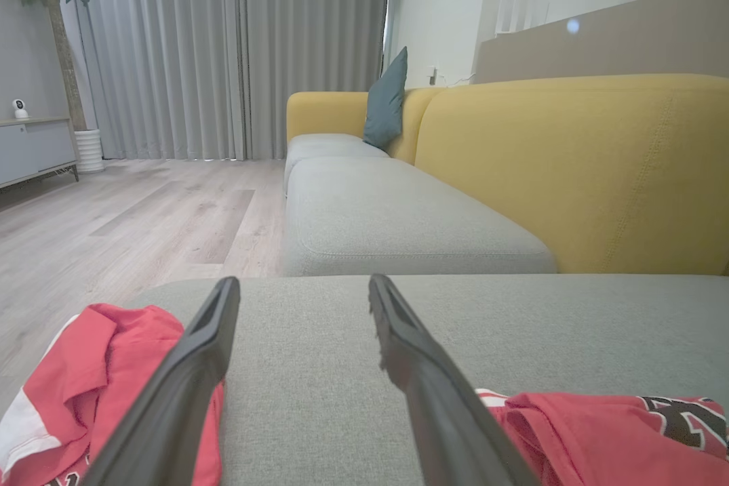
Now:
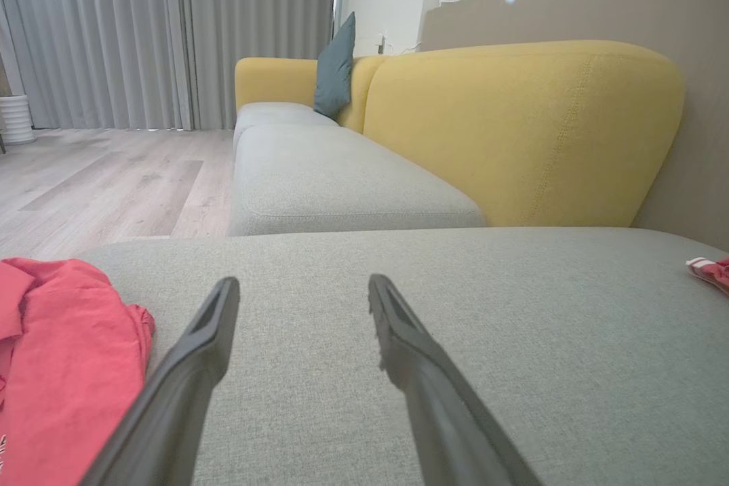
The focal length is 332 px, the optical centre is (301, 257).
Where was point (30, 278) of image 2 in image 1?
[113, 324]
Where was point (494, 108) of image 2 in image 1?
[562, 144]
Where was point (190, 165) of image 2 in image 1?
[243, 194]
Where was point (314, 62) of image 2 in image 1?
[364, 95]
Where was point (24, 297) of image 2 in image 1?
[109, 346]
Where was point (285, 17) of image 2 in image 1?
[335, 53]
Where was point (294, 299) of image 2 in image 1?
[361, 355]
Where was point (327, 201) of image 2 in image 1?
[384, 240]
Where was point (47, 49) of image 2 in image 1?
[119, 89]
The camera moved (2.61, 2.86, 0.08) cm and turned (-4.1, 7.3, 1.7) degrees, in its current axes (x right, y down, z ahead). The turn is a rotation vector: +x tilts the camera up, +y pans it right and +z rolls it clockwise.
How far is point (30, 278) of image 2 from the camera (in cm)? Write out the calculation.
Same point in image 1: (113, 324)
Lens distortion: too large to triangulate
Depth by eye ≈ 27.5 cm
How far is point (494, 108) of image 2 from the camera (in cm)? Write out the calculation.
Same point in image 1: (562, 144)
Lens distortion: too large to triangulate
Depth by eye ≈ 75.9 cm
